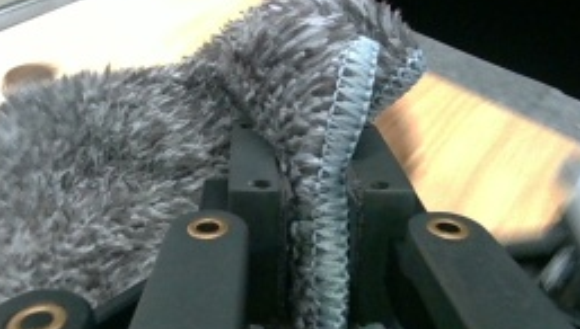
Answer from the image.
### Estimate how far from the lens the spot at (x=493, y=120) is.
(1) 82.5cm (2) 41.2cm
2

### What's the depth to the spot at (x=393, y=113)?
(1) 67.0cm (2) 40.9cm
2

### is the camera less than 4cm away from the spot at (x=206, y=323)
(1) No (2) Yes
1

